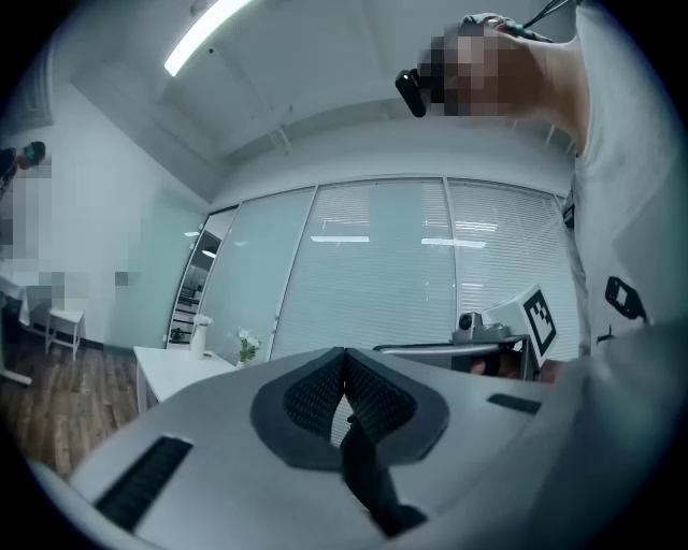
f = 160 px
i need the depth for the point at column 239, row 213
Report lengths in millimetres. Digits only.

1691

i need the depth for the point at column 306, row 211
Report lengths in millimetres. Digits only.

1311

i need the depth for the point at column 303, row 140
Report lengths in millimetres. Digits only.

1834

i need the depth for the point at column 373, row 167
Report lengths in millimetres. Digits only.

1260

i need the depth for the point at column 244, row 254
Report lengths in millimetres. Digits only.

1393

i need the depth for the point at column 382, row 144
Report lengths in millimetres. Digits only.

1352

